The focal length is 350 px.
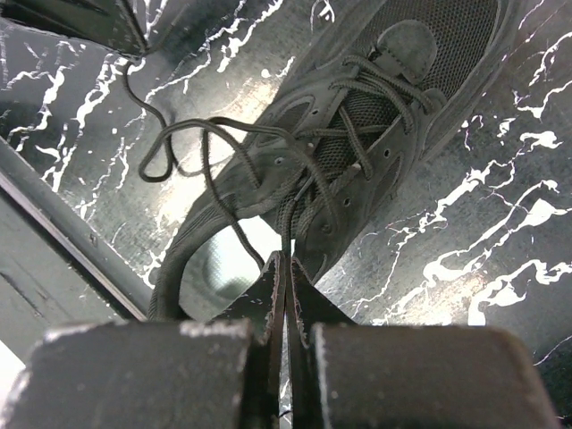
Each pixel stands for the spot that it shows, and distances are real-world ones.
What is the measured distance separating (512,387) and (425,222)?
0.231m

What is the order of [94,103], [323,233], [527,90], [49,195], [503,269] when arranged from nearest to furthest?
[323,233] < [527,90] < [503,269] < [94,103] < [49,195]

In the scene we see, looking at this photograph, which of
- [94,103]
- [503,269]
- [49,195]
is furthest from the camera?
[49,195]

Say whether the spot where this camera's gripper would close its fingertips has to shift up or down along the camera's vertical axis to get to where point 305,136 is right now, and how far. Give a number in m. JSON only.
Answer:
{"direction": "up", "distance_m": 0.057}

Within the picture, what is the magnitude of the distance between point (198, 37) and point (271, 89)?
6.7 cm

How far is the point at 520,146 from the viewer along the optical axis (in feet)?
0.744

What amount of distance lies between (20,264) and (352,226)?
0.324m

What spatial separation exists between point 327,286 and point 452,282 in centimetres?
9.1

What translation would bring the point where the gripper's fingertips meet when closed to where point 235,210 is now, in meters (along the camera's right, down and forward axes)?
(-0.024, -0.023, 0.016)

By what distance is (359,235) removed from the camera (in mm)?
258

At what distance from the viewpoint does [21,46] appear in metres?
0.285

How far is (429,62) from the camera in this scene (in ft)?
0.539

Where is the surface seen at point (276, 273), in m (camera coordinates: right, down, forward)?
(-0.004, 0.019, 0.117)

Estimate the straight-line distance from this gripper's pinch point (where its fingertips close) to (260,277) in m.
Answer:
0.036

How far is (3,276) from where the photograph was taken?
1.076 ft

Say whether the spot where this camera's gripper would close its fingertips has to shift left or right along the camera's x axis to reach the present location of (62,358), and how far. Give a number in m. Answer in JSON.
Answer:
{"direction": "left", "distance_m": 0.019}

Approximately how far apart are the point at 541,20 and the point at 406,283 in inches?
7.42

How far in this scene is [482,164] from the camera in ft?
0.765

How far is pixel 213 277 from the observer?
8.92 inches

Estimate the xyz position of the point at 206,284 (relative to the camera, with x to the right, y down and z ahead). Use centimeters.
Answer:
(-5.4, 4.3, 22.7)

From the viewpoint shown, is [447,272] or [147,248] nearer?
[447,272]

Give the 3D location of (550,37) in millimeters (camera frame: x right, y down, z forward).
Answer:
(161, -111, 213)

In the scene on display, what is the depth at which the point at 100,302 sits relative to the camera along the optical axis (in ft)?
1.028

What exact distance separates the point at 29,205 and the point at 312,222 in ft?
0.980

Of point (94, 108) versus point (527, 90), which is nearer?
point (527, 90)

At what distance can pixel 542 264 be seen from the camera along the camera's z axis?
0.777 feet
